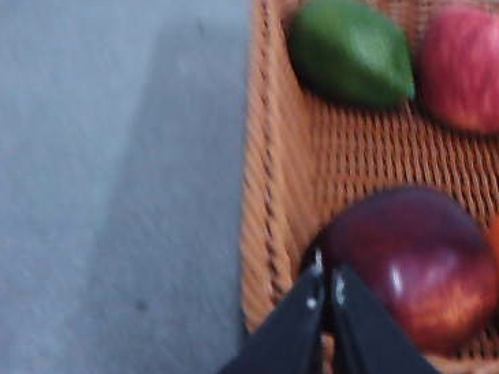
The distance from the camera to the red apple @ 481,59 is 331 mm.
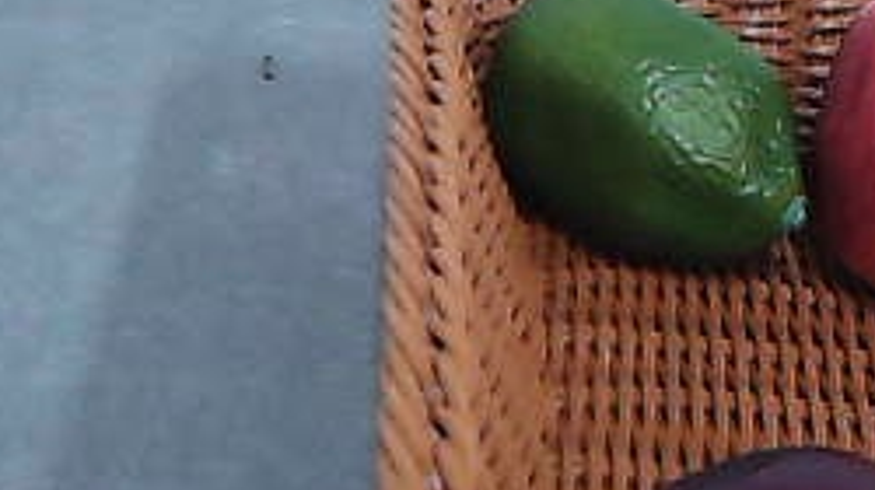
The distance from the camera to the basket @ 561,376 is 338 mm.
